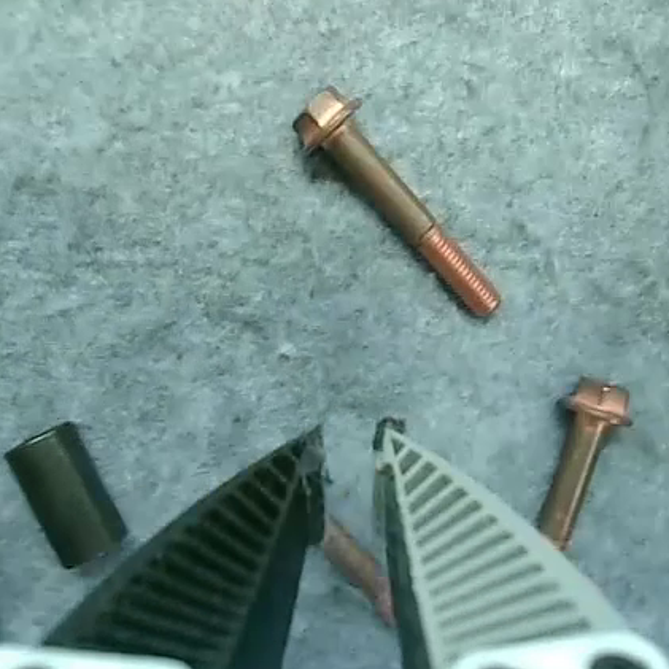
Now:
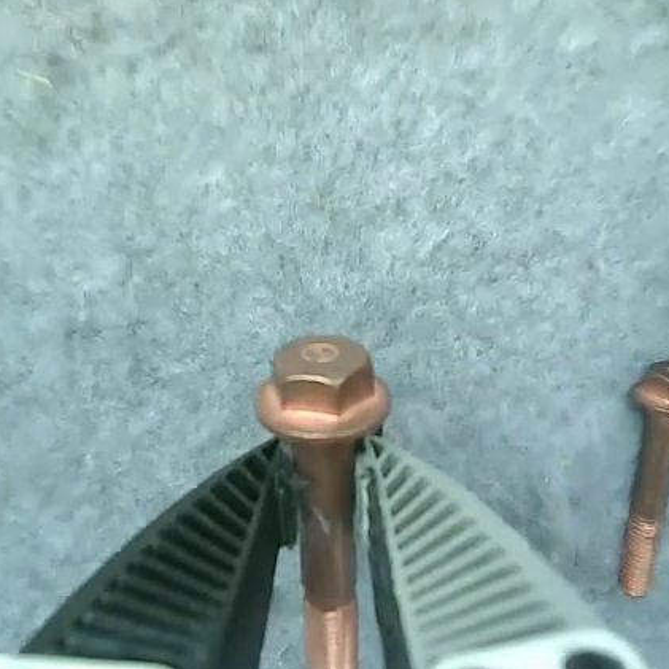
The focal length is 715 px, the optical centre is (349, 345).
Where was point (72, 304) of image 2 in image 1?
[32, 156]
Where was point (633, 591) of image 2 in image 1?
hidden
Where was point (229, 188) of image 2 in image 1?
[236, 92]
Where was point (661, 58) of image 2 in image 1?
[632, 102]
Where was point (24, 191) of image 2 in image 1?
[30, 30]
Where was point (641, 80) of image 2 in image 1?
[613, 115]
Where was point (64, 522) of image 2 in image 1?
out of view
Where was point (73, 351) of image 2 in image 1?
[13, 206]
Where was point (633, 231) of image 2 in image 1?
[585, 244]
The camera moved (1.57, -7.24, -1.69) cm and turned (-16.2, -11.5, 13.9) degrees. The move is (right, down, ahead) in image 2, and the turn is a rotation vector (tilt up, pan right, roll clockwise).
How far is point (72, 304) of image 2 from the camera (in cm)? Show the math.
Same point in image 1: (32, 156)
Lens distortion: small
Corrected for the turn = (32, 156) rotated by (16.2, 11.5, -13.9) degrees = (107, 13)
Parallax in y = 13 - 304 = -291 px
Pixels from centre = 13 - 345 = -332 px
Depth = (focal length * move down - pixels from centre * move ahead) / parallax = (715 * (-7.24) - (-332) * (-1.69)) / (-291) = (-5176.6 - 561.08) / (-291) = -5737.68 / (-291) = 19.7 cm
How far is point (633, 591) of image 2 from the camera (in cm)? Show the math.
Same point in image 1: hidden, so can't triangulate
Depth by eye ~ 21.7 cm
